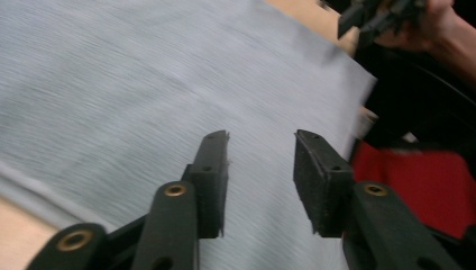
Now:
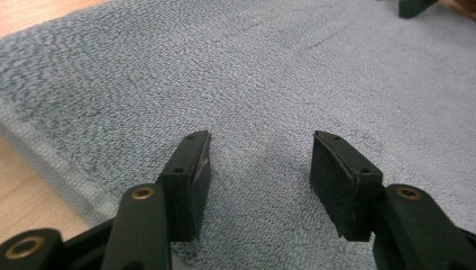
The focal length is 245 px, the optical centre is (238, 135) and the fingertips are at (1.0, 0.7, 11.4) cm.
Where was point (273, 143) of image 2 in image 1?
[161, 117]
